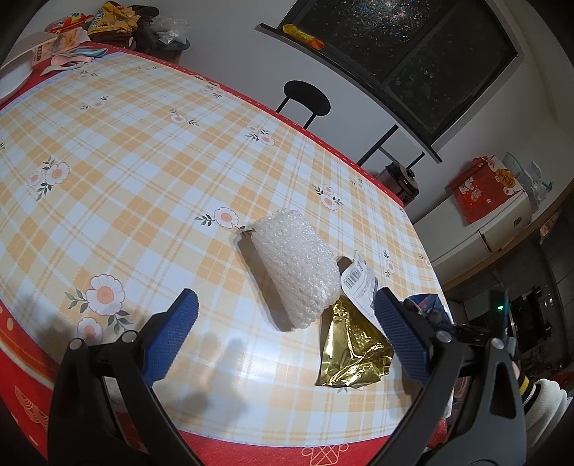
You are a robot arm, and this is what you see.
If someone slid the crinkled gold foil wrapper over to the bubble-wrap roll, would it travel up or down in the frame?
[A] down
[B] up
B
Is the bubble-wrap roll too wide for the robot's fingers, which open to 1 in?
[A] No
[B] Yes
B
